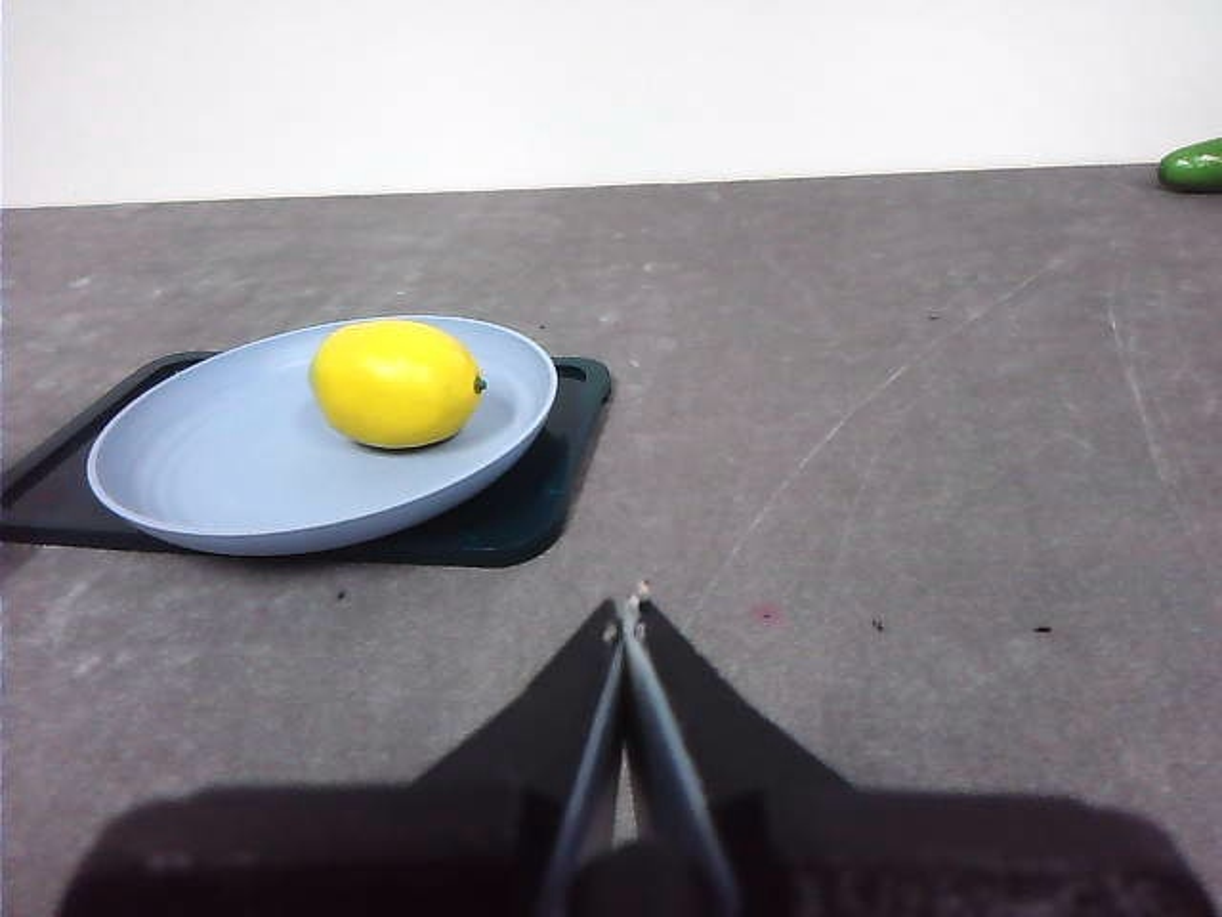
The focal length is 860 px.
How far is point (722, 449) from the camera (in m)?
0.40
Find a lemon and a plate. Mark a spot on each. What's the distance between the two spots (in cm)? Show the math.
Lemon: at (396, 383), depth ≈ 36.1 cm
Plate: at (222, 463), depth ≈ 39.4 cm
Gap in the image plane ≈ 9.4 cm
Depth gap = 39.4 − 36.1 = 3.3 cm
Distance = √(gap in the image plane² + depth gap²) = √(9.4² + 3.3²) = 10.0 cm
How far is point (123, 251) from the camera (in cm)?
70.8
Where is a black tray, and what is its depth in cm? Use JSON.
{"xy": [510, 520], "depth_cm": 35.2}
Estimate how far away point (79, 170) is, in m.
0.82
